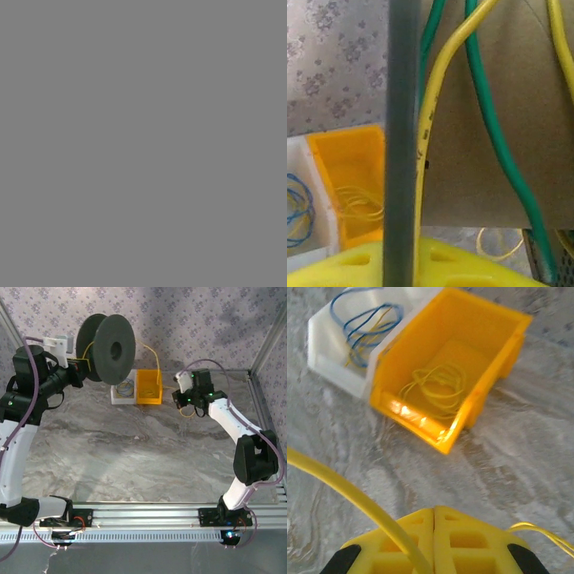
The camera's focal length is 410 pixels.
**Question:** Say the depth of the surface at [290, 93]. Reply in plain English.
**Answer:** About 63.1 cm from the camera.

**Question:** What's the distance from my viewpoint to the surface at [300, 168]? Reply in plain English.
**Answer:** It's roughly 58.8 cm from the lens.

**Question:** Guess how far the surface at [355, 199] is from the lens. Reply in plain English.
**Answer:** Looks like 63.1 cm.

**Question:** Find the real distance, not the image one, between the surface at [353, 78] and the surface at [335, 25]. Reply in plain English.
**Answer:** That's roughly 11.9 cm.

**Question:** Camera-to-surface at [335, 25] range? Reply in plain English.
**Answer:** Maybe 57.3 cm.

